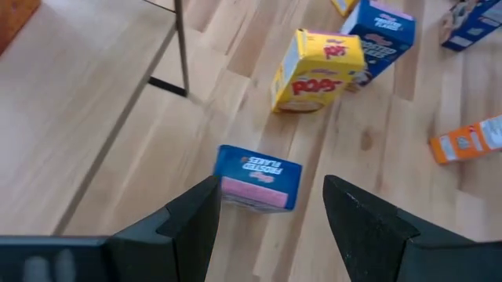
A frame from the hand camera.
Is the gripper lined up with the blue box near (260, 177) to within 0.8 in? no
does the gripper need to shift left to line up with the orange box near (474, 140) no
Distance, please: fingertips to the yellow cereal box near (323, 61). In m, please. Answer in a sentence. The distance separating the yellow cereal box near (323, 61) from the fingertips is 0.194 m.
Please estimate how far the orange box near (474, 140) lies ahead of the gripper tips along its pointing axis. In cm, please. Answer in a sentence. The approach depth from the fingertips to the orange box near (474, 140) is about 21.9 cm.
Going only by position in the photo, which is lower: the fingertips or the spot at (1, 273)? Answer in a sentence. The spot at (1, 273) is lower in the photo.
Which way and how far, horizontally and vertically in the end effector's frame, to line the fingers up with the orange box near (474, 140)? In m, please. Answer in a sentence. To center the orange box near (474, 140) on the tool axis, the gripper moves 0.284 m to the right and 0.055 m down.
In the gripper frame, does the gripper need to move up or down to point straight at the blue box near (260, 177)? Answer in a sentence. In gripper coordinates, pointing straight at the blue box near (260, 177) requires the gripper to move down.
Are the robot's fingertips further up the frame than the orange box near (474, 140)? No.
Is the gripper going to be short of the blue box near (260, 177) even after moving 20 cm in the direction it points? no
